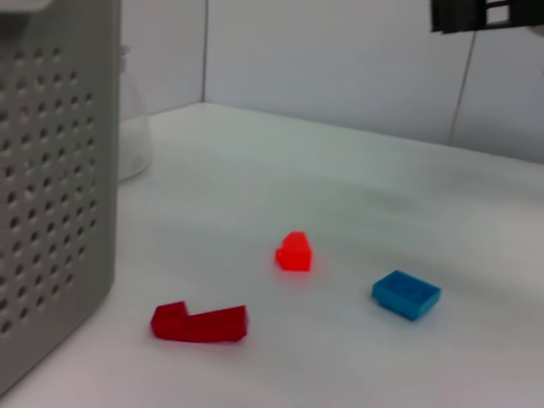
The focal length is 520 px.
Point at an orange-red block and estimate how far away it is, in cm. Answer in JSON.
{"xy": [293, 252], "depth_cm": 34.9}
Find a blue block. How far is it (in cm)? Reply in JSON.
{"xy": [407, 293], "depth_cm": 31.5}
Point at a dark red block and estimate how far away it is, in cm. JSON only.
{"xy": [200, 322], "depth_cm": 27.0}
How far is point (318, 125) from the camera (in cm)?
77.9
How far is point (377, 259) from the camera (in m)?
0.382
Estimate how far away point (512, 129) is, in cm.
73.3
